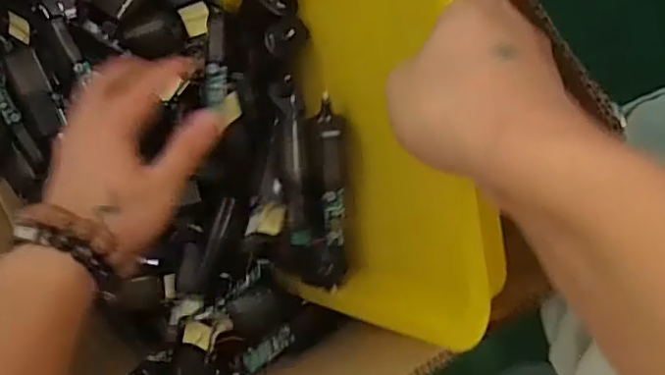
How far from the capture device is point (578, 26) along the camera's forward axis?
0.72 meters

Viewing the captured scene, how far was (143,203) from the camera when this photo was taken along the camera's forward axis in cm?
35.1

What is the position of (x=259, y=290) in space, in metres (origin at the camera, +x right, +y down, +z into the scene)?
(-0.061, 0.085, 0.508)

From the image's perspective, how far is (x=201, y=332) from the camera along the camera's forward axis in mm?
530

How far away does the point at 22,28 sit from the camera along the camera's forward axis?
551 mm

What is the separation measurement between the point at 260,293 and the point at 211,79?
0.18 metres

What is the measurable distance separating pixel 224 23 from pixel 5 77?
0.22 meters

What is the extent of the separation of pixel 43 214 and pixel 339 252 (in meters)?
0.20

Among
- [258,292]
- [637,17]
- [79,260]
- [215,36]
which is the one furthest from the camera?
[637,17]

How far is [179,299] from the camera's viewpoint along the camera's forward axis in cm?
54.2

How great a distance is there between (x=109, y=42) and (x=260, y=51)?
153mm

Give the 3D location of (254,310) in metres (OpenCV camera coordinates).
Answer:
(-0.064, 0.101, 0.500)

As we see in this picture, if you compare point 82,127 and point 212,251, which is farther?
point 212,251

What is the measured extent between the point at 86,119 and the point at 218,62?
10.9 cm

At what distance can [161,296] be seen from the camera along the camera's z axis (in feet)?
1.83

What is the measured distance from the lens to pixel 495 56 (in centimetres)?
22.5

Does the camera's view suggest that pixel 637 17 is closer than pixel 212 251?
No

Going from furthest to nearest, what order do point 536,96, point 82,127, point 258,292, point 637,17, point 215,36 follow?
point 637,17
point 258,292
point 215,36
point 82,127
point 536,96

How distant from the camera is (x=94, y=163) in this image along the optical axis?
0.35 m

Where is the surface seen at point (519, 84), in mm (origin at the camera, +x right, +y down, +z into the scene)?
(66, -36, 216)

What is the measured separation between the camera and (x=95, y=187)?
0.35m

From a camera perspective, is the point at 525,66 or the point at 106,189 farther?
the point at 106,189

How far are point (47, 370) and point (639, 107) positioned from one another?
1.696ft
